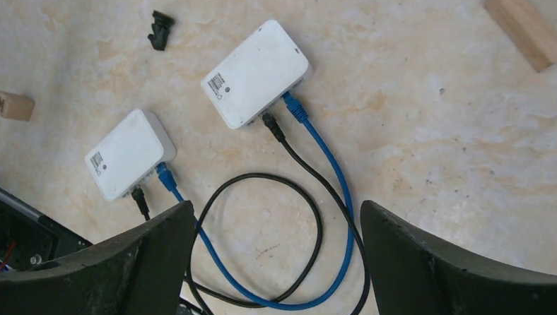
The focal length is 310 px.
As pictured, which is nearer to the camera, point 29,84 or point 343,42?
point 343,42

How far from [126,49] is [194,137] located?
6.08 inches

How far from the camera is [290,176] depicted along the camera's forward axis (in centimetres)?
31.6

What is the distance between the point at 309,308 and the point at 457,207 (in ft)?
0.562

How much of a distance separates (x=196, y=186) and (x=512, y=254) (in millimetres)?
313

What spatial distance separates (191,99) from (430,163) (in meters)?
0.264

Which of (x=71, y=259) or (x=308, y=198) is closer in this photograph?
(x=71, y=259)

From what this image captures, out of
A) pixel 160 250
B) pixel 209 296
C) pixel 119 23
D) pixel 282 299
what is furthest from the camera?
pixel 119 23

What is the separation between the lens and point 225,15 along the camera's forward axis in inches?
13.75

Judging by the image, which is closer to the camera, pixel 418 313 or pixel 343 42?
pixel 418 313

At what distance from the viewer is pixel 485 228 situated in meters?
0.257

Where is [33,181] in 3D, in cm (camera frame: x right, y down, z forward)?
(-34.8, 3.4, 43.8)

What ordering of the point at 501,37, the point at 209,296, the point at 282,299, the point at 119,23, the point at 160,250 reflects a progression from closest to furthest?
the point at 160,250 → the point at 501,37 → the point at 282,299 → the point at 209,296 → the point at 119,23

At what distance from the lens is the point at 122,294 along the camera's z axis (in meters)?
0.080

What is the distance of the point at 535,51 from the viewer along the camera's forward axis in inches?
9.34

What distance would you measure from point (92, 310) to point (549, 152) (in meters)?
0.322

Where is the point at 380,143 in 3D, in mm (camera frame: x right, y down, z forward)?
(97, -13, 289)

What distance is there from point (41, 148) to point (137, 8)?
24.0cm

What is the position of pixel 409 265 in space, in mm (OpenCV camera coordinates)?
(39, 32, 89)

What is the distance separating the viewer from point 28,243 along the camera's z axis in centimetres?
42.3

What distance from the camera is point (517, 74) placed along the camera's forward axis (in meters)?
0.255

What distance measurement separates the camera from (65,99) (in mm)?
424

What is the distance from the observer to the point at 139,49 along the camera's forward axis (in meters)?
0.386
